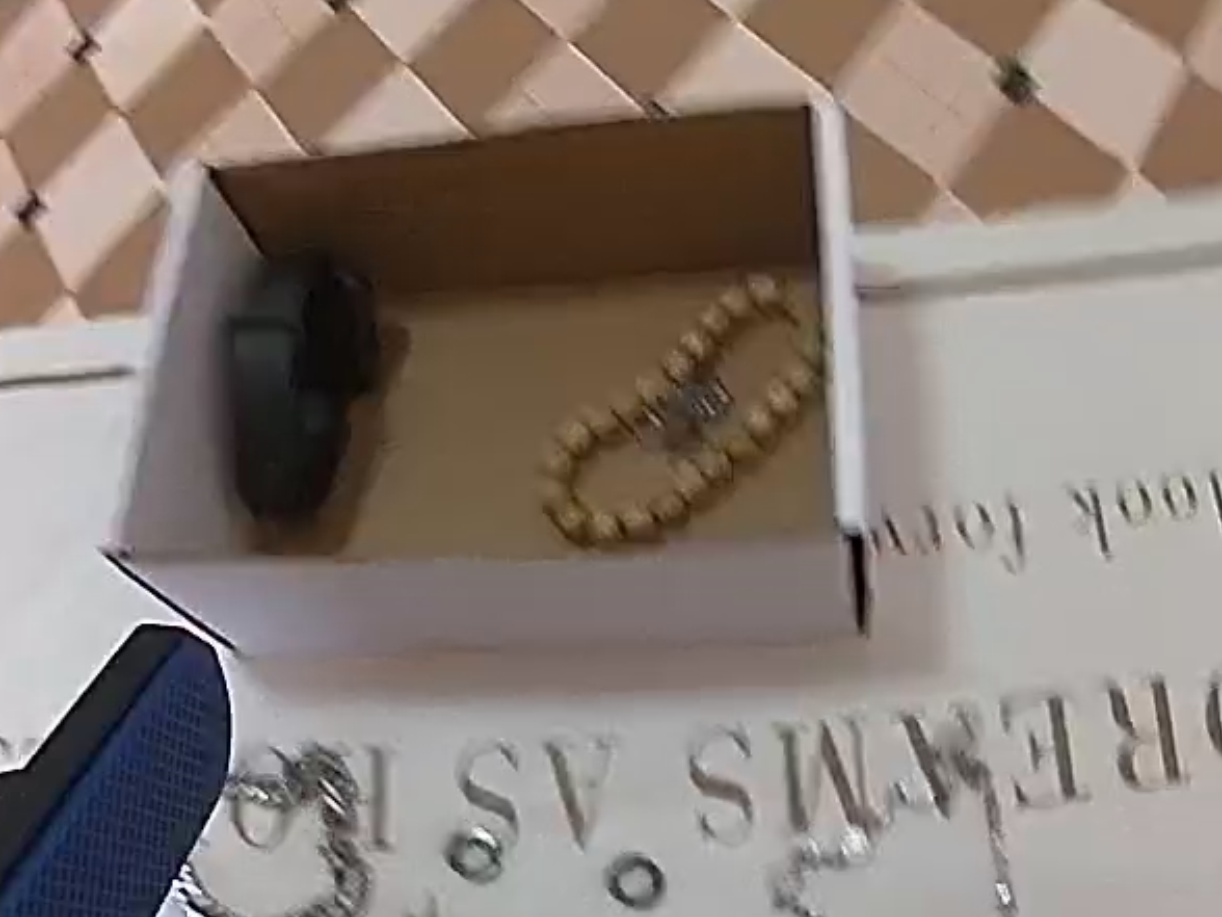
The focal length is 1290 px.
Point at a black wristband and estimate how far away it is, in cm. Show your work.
Position in the image: (300, 335)
Opposite edges: (301, 256), (301, 518)
Size in the image = 518 - 256 = 262 px
Real size ≈ 7.4 cm
Depth = focal length · real size / size in the image = 1290 · 7.4 / 262 = 36.4 cm
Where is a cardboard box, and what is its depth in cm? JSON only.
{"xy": [541, 260], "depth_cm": 38.3}
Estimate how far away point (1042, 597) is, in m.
0.33
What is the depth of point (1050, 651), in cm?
31.8
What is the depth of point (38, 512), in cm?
36.7
